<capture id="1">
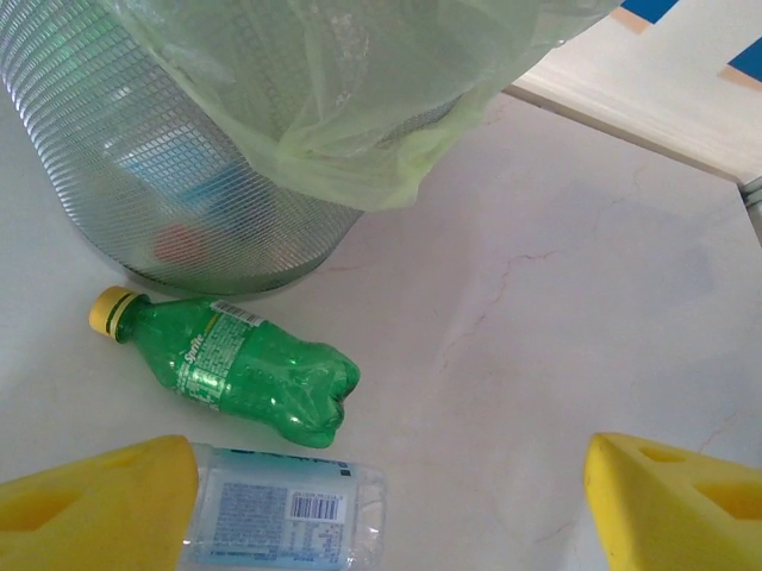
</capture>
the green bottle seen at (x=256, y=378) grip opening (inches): 2.2
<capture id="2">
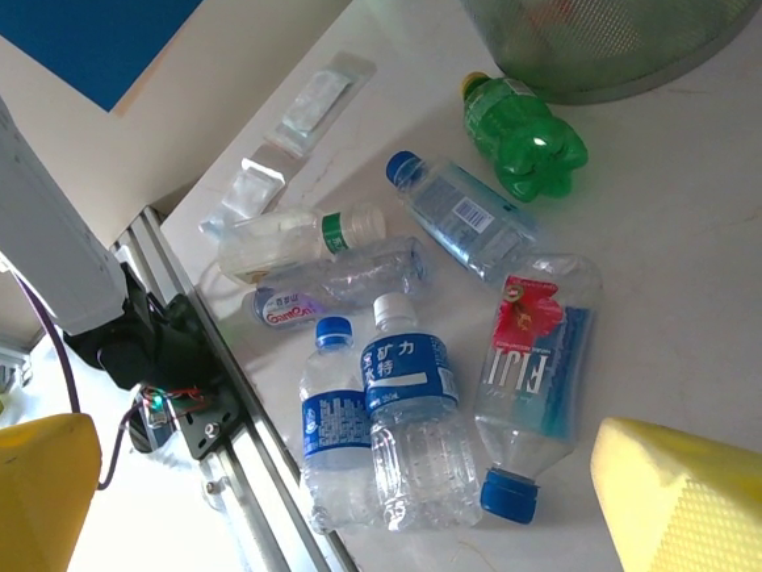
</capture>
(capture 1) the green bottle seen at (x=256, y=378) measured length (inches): 6.2
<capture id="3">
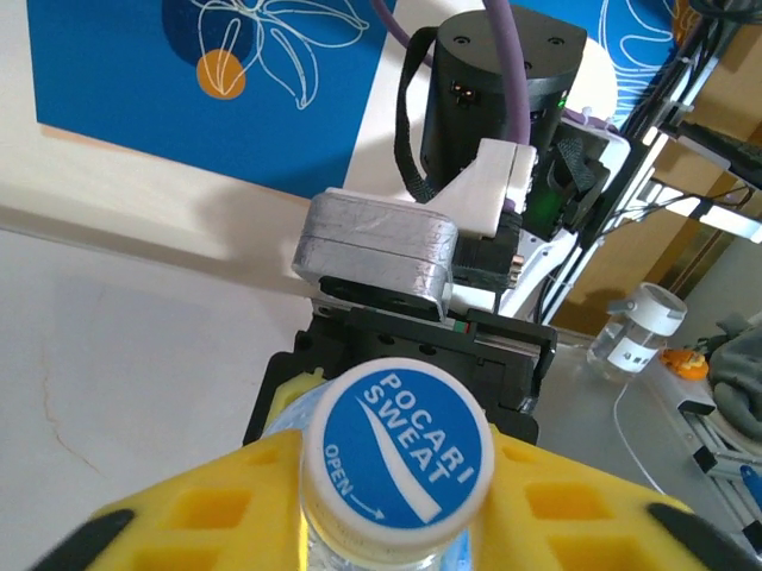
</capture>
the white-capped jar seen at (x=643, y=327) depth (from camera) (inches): 27.5
